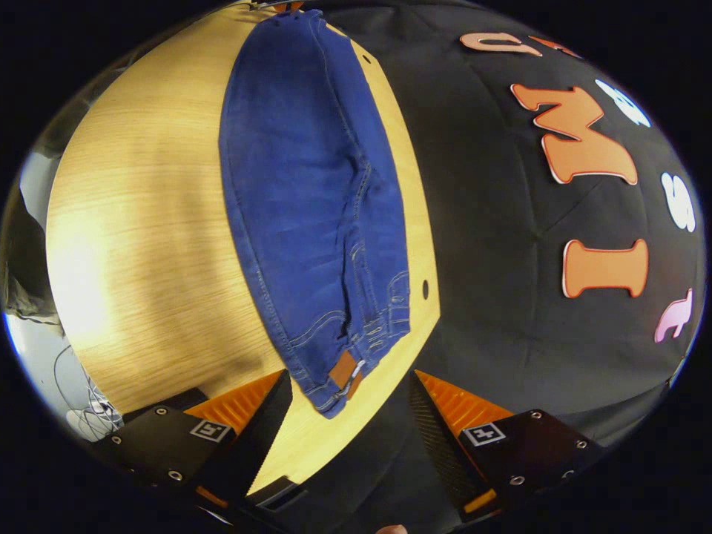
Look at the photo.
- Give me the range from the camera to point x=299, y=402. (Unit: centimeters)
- 18.9 cm
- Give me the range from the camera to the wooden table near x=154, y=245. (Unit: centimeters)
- 10.8 cm
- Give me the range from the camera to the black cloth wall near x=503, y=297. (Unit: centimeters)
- 53.0 cm
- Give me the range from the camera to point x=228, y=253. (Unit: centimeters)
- 15.4 cm
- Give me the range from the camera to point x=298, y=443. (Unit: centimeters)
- 17.7 cm
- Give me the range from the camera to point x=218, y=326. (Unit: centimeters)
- 14.1 cm
